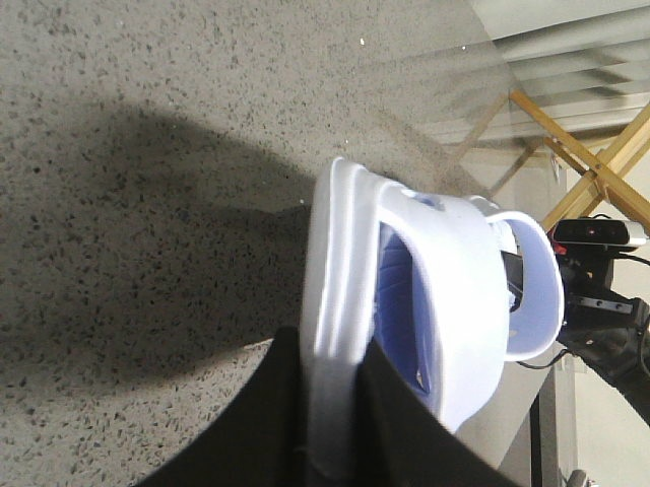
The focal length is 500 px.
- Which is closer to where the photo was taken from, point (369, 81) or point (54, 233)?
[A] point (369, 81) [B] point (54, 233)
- [B] point (54, 233)
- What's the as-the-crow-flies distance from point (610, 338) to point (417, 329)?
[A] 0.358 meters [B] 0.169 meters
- [A] 0.358 meters
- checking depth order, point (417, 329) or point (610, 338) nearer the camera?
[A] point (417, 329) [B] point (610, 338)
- [A] point (417, 329)
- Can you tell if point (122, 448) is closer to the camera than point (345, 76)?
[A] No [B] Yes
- [B] Yes
